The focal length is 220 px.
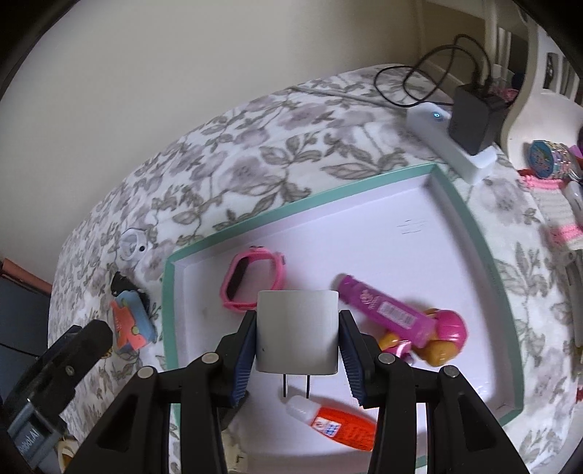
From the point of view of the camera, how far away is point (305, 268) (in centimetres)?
19.6

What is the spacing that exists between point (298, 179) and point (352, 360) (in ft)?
0.662

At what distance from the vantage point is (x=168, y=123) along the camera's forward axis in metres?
0.361

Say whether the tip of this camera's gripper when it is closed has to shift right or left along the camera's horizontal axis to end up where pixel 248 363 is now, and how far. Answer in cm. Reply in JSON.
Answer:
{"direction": "left", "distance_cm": 2.2}

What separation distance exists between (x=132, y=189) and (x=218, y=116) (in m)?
0.243

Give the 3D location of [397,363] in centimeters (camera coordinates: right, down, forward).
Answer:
(3.8, 3.9, 7.0)

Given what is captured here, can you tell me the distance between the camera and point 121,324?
0.207 meters

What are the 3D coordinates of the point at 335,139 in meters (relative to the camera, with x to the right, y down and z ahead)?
(0.048, -0.145, 0.246)

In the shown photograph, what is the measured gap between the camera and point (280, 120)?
29.5cm

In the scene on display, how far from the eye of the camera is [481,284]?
13.9 cm

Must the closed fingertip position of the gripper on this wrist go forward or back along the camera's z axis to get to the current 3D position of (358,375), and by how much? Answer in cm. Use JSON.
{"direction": "back", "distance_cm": 5.7}

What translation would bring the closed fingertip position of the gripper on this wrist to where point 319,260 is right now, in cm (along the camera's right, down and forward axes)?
(2.0, -3.3, 6.6)

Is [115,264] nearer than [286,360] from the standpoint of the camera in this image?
No

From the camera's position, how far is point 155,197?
32.7 cm

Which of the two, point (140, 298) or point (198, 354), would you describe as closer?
point (198, 354)

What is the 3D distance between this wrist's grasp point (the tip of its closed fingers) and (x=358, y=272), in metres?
0.076

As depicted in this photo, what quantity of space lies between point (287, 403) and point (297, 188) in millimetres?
206

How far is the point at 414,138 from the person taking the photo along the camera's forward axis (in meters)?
0.215

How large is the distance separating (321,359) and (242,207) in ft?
0.644

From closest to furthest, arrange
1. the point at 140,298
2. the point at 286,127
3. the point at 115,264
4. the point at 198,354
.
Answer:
the point at 198,354
the point at 140,298
the point at 286,127
the point at 115,264

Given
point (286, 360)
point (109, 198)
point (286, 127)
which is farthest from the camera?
point (109, 198)

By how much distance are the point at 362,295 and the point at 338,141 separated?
191 millimetres

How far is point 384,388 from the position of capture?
0.063 metres

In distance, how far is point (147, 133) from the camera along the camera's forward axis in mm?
364

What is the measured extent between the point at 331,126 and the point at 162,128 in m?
0.370

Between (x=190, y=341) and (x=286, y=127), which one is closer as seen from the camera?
(x=190, y=341)

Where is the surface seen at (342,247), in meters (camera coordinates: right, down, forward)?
(0.041, -0.008, 0.193)
